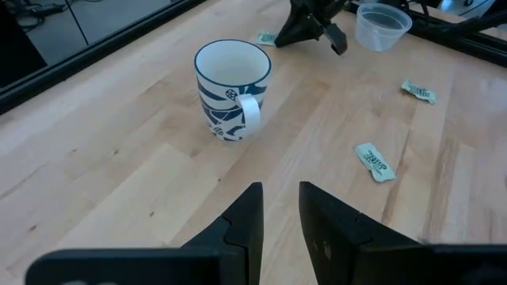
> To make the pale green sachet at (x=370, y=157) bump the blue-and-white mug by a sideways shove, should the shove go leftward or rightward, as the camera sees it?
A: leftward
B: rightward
A
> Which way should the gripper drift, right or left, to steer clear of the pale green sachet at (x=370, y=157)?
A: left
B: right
A
